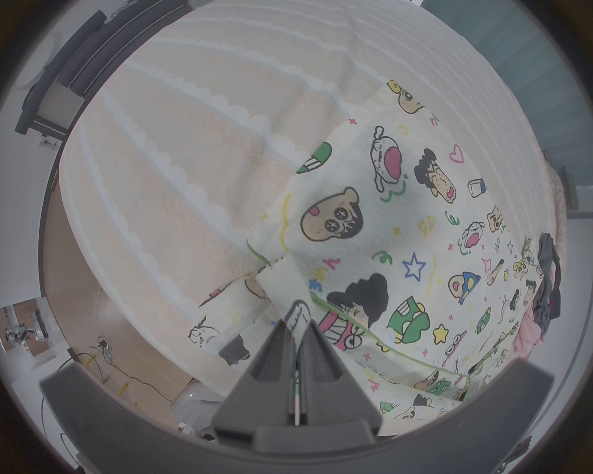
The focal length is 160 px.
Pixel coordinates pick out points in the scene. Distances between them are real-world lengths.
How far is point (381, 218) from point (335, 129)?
0.084 meters

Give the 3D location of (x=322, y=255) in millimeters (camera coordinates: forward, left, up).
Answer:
(116, -20, -13)

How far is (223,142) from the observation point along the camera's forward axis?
116 millimetres

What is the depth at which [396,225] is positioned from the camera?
12.1cm

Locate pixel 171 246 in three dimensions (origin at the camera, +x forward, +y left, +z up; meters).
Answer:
(0.114, 0.104, -0.008)

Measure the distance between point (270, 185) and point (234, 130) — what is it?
62mm

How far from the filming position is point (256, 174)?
0.117 m

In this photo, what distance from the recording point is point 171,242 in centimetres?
11.4

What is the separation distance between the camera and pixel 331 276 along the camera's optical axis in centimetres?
11.7

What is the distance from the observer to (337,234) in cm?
11.7

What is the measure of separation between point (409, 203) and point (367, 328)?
0.114 m

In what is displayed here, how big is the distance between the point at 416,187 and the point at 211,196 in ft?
0.578

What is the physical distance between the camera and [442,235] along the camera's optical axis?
0.122 meters

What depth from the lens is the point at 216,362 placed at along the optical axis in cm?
11.5

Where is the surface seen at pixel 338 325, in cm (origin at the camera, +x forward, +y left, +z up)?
(11.7, -3.5, -7.2)

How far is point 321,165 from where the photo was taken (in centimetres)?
11.7

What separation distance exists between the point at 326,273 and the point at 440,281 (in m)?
0.122

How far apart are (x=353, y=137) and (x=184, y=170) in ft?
0.483
